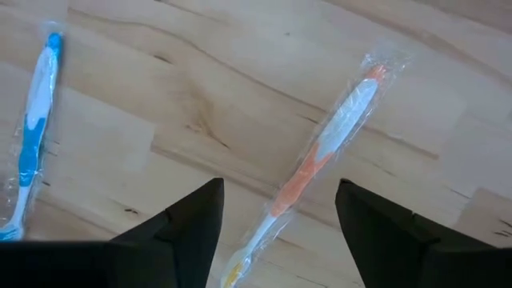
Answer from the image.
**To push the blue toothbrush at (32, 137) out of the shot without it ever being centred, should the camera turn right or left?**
right

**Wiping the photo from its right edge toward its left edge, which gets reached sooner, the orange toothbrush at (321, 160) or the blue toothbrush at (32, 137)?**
the orange toothbrush

